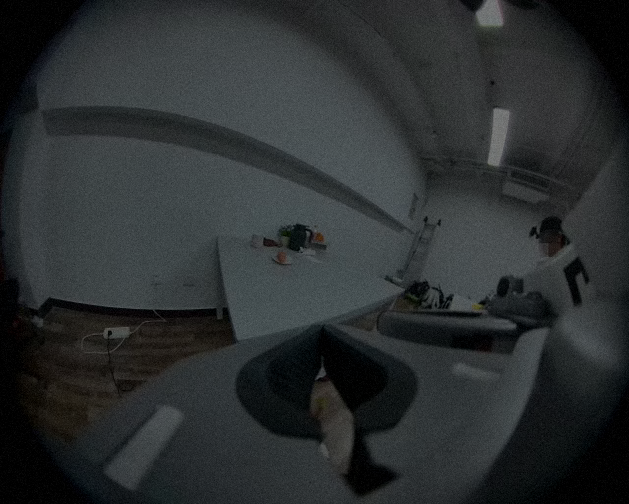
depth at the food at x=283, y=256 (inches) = 32.1
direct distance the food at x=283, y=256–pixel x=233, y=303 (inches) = 18.0
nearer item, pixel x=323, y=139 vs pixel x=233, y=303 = pixel x=233, y=303
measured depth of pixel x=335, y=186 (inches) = 59.5
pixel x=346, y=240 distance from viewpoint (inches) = 74.9
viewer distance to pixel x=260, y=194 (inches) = 42.5
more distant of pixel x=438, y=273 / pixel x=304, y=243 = pixel x=438, y=273
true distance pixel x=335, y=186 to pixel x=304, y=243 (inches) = 28.9
